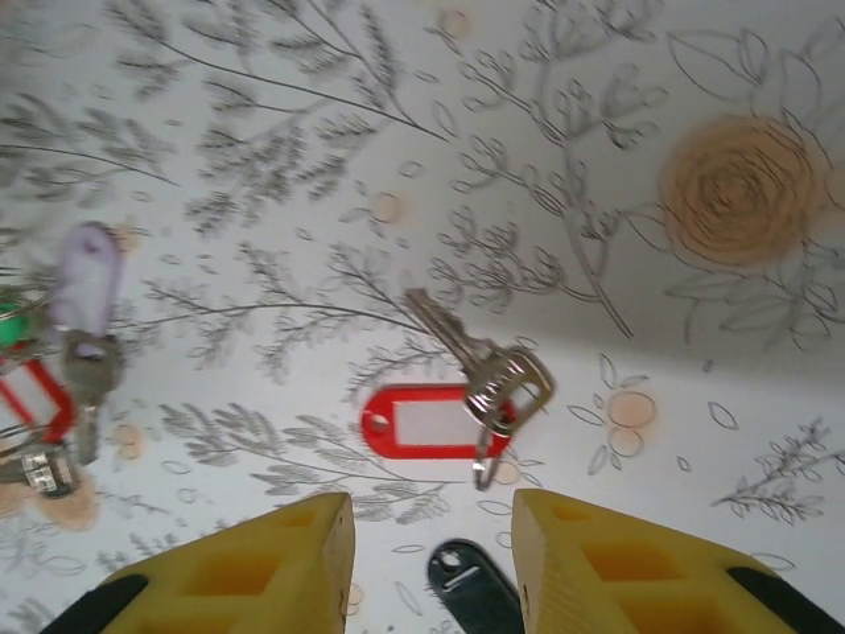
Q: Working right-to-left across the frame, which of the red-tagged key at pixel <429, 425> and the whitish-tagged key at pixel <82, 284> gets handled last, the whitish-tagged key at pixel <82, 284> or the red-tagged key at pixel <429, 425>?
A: the whitish-tagged key
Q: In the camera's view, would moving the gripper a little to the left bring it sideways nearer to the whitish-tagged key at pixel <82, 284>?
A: yes
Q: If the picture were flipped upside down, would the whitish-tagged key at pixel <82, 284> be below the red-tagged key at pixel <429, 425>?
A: yes
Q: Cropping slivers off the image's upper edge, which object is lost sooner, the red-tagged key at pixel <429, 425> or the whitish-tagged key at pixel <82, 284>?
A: the whitish-tagged key
